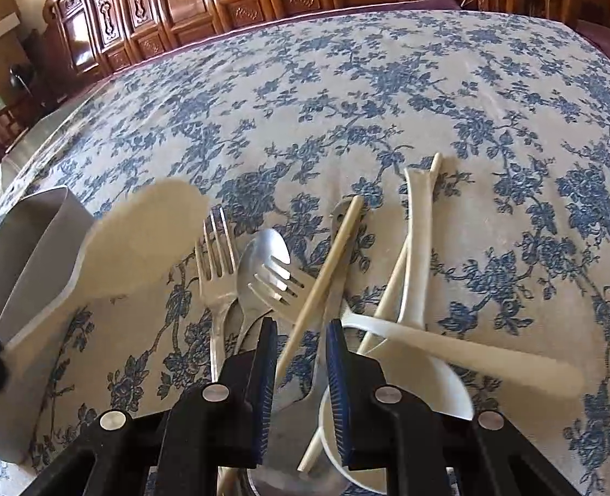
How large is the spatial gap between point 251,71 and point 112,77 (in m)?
1.338

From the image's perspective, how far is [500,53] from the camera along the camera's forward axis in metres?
0.290

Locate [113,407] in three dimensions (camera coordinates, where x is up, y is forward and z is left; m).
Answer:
(-0.088, 0.147, 0.105)

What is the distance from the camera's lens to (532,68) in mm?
260

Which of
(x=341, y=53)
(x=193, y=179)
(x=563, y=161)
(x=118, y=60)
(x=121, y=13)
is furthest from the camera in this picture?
(x=118, y=60)

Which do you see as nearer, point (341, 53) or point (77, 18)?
point (341, 53)

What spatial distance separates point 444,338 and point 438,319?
0.017 metres

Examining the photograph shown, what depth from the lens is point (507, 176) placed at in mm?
181

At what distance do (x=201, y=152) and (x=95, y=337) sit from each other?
0.178 meters

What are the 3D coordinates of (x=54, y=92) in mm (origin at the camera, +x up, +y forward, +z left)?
(910, 1394, 1460)

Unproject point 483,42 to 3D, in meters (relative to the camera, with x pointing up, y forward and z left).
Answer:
(0.256, 0.317, -0.223)

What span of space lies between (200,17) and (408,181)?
1.339m

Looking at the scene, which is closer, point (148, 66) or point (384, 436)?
point (384, 436)

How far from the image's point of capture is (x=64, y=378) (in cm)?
16.5

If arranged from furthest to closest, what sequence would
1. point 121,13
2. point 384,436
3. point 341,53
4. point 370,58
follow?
point 121,13
point 341,53
point 370,58
point 384,436

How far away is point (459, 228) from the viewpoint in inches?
6.57

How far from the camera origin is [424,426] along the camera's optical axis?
2.58 inches

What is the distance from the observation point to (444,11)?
1.379 feet

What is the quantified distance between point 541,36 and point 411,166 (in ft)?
1.265

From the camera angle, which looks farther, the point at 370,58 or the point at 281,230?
the point at 370,58

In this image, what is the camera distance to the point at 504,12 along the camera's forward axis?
0.480 m

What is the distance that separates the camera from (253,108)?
30.6 cm

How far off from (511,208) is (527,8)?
0.603m
